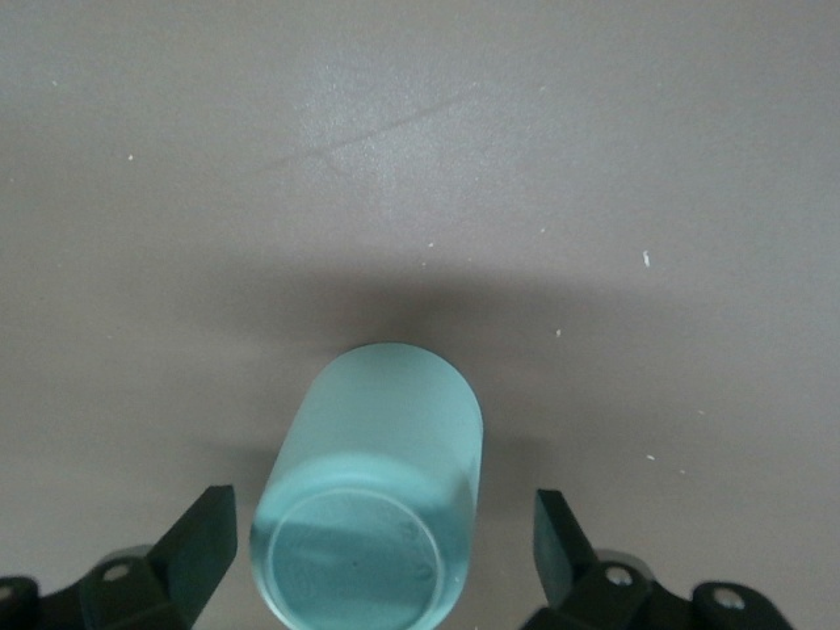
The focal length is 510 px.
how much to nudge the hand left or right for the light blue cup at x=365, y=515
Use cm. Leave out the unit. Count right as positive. -0.3
